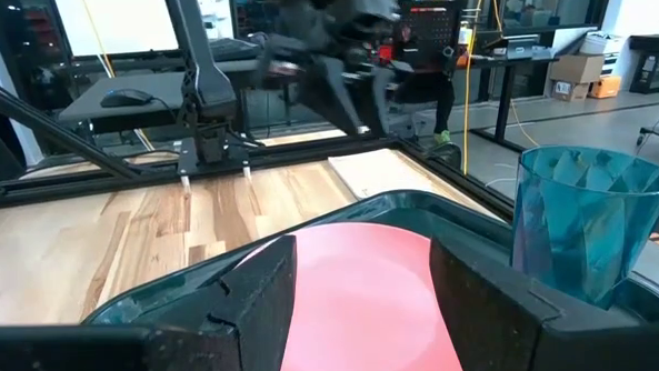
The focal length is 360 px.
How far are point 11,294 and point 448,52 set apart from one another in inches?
91.03

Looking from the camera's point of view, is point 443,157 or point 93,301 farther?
point 443,157

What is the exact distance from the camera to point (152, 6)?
2430 mm

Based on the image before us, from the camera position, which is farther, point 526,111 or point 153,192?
point 526,111

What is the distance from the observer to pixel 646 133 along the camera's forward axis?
2.94m

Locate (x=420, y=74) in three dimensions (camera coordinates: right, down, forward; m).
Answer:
(0.646, -0.782, 2.537)

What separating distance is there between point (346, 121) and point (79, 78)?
2.96m

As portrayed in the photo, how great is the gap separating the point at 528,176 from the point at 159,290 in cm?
34.4

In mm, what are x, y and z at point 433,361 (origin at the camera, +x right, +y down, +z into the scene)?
(82, 139, 280)

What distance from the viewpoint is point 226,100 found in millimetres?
605

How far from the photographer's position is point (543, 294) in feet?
0.22

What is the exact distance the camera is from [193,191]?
59.7 cm

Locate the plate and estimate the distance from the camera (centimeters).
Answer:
(360,274), 38.4 centimeters

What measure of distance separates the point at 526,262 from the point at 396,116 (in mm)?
3156

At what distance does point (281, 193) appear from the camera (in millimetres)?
585

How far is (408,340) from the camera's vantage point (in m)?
0.31

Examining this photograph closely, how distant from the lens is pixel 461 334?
85mm

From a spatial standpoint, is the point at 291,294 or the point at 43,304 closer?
the point at 291,294
